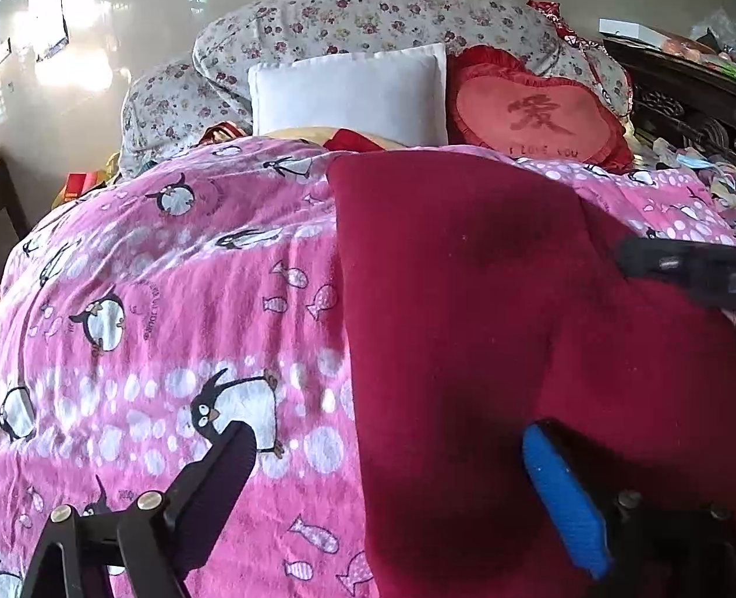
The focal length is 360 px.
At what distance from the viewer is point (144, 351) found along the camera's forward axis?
0.17 meters

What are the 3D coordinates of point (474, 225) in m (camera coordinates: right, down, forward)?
(0.042, -0.030, 0.135)

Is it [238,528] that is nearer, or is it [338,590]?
[338,590]

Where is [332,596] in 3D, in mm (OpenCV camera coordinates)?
(-17, 123, 111)

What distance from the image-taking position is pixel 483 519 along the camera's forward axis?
0.304ft

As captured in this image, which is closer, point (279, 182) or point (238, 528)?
point (238, 528)

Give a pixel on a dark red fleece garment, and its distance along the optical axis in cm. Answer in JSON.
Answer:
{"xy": [508, 340], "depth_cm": 11.4}

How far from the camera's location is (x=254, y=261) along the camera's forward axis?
202mm

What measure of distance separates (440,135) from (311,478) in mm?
654

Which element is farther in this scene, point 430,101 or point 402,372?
point 430,101

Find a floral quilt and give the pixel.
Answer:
[363,13]

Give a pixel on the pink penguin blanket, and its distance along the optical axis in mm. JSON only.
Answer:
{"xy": [158, 311], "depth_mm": 183}

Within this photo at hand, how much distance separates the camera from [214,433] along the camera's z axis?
159mm

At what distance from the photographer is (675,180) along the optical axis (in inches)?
16.71

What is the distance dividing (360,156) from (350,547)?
193 millimetres

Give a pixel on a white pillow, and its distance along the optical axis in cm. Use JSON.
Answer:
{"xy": [350, 95], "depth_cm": 58.2}

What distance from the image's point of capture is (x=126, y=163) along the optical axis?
0.73 m

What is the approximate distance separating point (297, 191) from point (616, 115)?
900mm

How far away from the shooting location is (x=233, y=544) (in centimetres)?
12.9

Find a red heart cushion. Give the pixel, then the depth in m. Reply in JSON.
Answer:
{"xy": [538, 113], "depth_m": 0.588}

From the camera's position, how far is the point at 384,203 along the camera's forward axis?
154 mm

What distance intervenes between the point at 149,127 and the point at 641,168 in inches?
43.72
